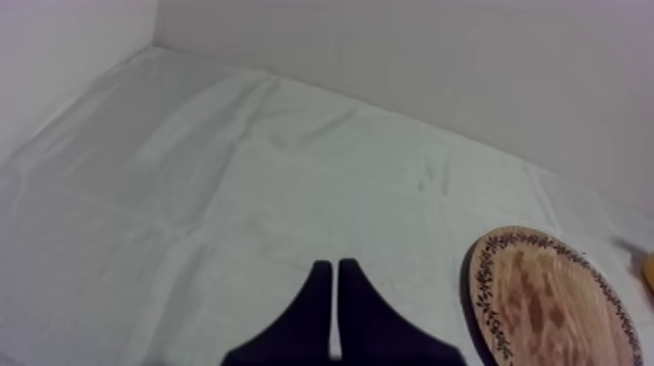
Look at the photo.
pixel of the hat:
No hat in view
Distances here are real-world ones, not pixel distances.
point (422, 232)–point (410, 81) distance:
0.31m
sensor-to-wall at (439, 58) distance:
0.60m
